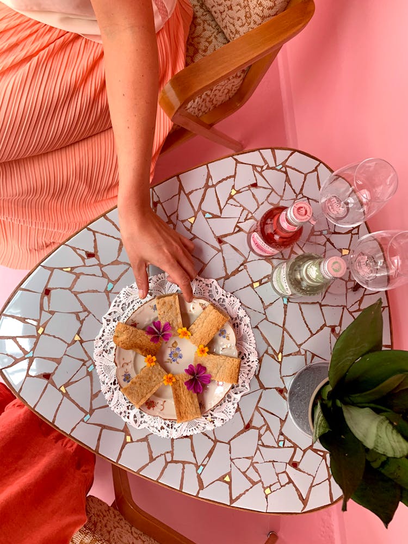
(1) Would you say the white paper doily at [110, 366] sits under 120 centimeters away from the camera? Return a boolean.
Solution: true
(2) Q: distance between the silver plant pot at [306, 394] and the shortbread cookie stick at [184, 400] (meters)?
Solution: 0.179
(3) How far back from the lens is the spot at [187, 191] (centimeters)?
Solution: 72.7
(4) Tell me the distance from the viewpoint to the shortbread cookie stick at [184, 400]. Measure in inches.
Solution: 25.0
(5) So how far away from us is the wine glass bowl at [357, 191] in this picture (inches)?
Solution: 26.3
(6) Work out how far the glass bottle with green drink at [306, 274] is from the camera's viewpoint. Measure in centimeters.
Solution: 63.3
